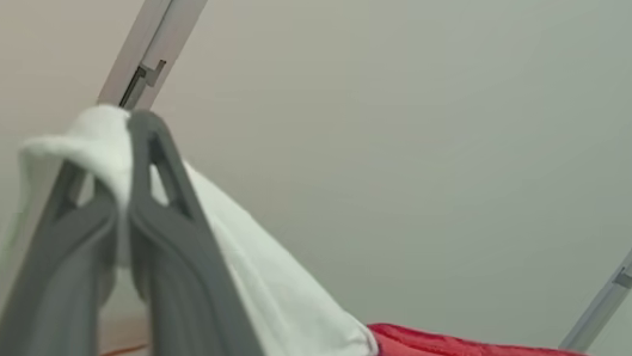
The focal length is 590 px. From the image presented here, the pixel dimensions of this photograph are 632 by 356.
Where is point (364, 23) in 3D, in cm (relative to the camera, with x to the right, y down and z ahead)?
(6.2, -19.6, 77.7)

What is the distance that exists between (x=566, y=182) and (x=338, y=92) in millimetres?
528

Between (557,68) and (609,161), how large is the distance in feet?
0.887

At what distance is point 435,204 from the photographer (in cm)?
101.8

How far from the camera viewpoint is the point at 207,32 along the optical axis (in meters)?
0.665

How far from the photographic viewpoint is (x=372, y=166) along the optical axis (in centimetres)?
91.0

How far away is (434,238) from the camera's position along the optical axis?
3.475 ft

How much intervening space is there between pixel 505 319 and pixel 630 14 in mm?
585

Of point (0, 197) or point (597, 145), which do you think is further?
point (597, 145)

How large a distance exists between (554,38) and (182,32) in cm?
58.1

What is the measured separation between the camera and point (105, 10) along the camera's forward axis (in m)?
0.582

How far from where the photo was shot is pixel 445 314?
3.861 feet

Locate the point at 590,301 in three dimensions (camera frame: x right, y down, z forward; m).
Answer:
(0.525, 0.236, 1.406)

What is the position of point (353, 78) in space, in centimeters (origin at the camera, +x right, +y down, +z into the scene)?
(4.8, -13.1, 81.0)

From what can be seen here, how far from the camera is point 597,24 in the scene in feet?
3.269

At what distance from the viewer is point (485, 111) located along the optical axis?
3.188ft

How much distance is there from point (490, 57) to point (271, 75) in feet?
1.135

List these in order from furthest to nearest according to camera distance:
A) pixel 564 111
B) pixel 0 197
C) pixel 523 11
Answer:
pixel 564 111, pixel 523 11, pixel 0 197

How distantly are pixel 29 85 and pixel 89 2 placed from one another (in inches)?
4.37

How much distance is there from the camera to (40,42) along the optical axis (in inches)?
21.96

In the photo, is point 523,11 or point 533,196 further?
point 533,196

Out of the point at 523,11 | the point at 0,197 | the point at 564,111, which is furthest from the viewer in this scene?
the point at 564,111

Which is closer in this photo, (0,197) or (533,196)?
(0,197)
